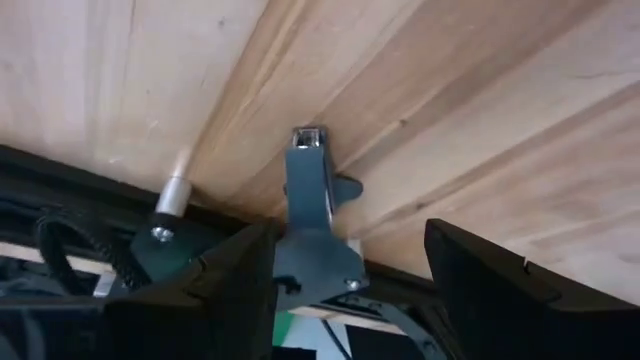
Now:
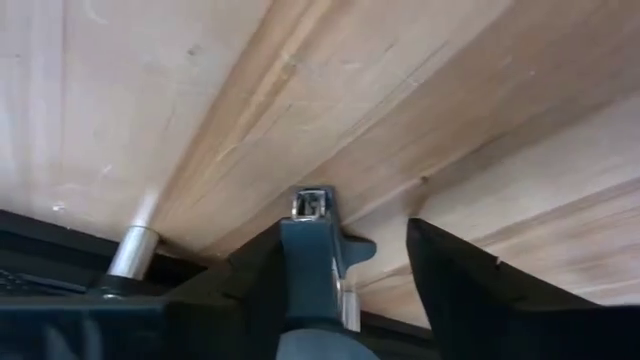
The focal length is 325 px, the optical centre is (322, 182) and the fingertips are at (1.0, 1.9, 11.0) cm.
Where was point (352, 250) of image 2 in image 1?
[342, 186]
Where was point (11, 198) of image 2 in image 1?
[77, 153]
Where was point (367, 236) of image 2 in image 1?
[357, 178]
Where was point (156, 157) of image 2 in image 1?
[191, 114]
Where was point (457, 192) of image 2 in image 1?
[433, 132]
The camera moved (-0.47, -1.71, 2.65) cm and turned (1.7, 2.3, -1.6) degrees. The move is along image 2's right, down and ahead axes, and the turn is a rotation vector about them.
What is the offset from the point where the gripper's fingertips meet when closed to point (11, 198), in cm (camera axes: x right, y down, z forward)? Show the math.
Same point in image 1: (77, 153)
Lens distortion: small
With the camera's turn undone = (77, 153) rotated by (-1.7, -2.3, 1.6) degrees = (57, 155)
Disparity in x = 57 − 11 = 46 px
Pixels from centre = 57 − 322 = -265 px
Depth = (focal length × move right − pixels from centre × move ahead) / disparity = (325 × (-0.47) − (-265) × 2.65) / 46 = (-152.75 − (-702.25)) / 46 = 549.5 / 46 = 11.9 cm
Right of the camera ≈ -11.6 cm
Down from the camera ≈ 0.6 cm
Offset = (right, down, depth) − fingertips = (-11.6, 0.6, 11.9) − (1.0, 1.9, 11.0) = (-12.6, -1.3, 0.9) cm
Between the fingers? no
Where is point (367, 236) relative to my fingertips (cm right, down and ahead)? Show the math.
Same point in image 1: (357, 178)
Lens distortion: small
With the camera's turn undone = (357, 178) rotated by (-1.7, -2.3, 1.6) degrees = (344, 188)
Disparity in y = 188 − 236 = -48 px
Pixels from centre = 188 − 182 = 6 px
Depth = (focal length × move down − pixels from centre × move ahead) / disparity = (325 × (-1.71) − 6 × 2.65) / (-48) = (-555.75 − 15.9) / (-48) = -571.65 / (-48) = 11.9 cm
Right of the camera = (x − centre x) × depth / focal length = (367 − 322) × 11.9 / 325 = 1.6 cm
Down from the camera = (y − centre y) × depth / focal length = (236 − 182) × 11.9 / 325 = 2.0 cm
Offset = (right, down, depth) − fingertips = (1.6, 2.0, 11.9) − (1.0, 1.9, 11.0) = (0.6, 0.1, 0.9) cm
Between the fingers? maybe
